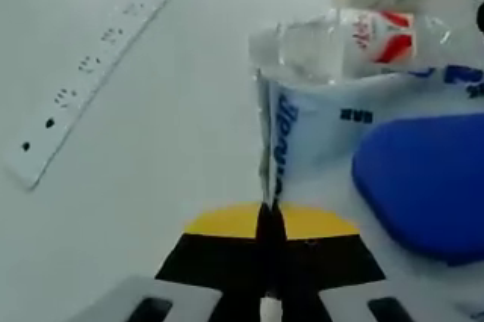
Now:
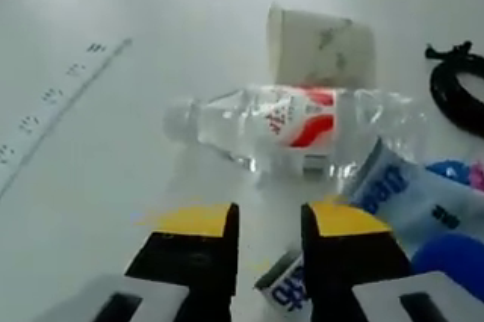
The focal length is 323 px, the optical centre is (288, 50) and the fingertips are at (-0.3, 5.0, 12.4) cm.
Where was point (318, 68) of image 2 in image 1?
out of view
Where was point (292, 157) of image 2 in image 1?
[376, 73]
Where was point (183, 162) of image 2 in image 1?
[257, 89]
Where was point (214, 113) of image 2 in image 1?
[298, 35]
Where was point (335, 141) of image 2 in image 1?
[414, 58]
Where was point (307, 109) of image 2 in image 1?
[388, 29]
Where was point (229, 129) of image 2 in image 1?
[313, 49]
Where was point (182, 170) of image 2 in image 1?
[262, 94]
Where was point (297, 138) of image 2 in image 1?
[381, 54]
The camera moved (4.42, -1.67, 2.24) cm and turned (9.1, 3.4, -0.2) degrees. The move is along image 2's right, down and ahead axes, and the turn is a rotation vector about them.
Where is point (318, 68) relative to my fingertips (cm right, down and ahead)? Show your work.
Same point in image 1: out of view, so can't triangulate
Depth ≈ 26.4 cm
Right of the camera = (x − centre x) × depth / focal length = (318 − 288) × 26.4 / 323 = 2.5 cm
Down from the camera = (y − centre y) × depth / focal length = (68 − 50) × 26.4 / 323 = 1.5 cm
Offset = (right, down, depth) − fingertips = (2.5, 1.5, 26.4) − (-0.3, 5.0, 12.4) = (2.8, -3.5, 14.0) cm
Would closing now pinch that exact spot? no
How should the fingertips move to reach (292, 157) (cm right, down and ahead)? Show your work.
Same point in image 1: (376, 73)
Lens distortion: small
Corrected for the turn = (376, 73) rotated by (-9.1, -3.4, 0.2) degrees = (357, 125)
Parallax in x = 357 − 292 = 65 px
Pixels from centre = 357 − 288 = 69 px
Depth = (focal length × move right − pixels from centre × move ahead) / parallax = (323 × 4.42 − 69 × 2.24) / 65 = (1427.66 − 154.56) / 65 = 1273.1 / 65 = 19.6 cm
Right of the camera ≈ 0.3 cm
Down from the camera ≈ 6.8 cm
Offset = (right, down, depth) − fingertips = (0.3, 6.8, 19.6) − (-0.3, 5.0, 12.4) = (0.6, 1.8, 7.2) cm
Would closing now pinch that exact spot? no
